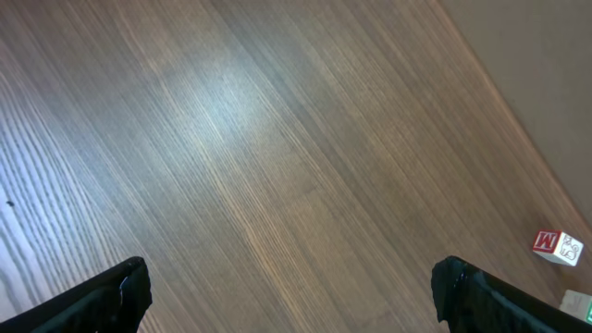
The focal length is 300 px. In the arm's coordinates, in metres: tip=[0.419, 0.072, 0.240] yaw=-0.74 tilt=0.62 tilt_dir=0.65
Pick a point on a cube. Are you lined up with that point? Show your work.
Cube: at (556, 245)
Spot straight below the gripper: (266, 230)
Error right in the picture ≈ 0.338 m
Error up in the picture ≈ -0.017 m
Picture right, in the arm's axes = (cos(yaw), sin(yaw)) = (cos(-0.74), sin(-0.74)) = (0.738, -0.674)
Picture up, in the arm's axes = (-sin(yaw), cos(yaw)) = (0.674, 0.738)
Move = error right · picture right + error up · picture up = 0.338 · (0.738, -0.674) + (-0.017) · (0.674, 0.738) = (0.238, -0.240) m
Target = tip + move = (0.419, 0.072) + (0.238, -0.240) = (0.657, -0.168) m
Distance to move = √(0.238² + (-0.240)²) = 0.338 m
Lined up (within 0.02 m)? 0.338 ≥ 0.02, so no
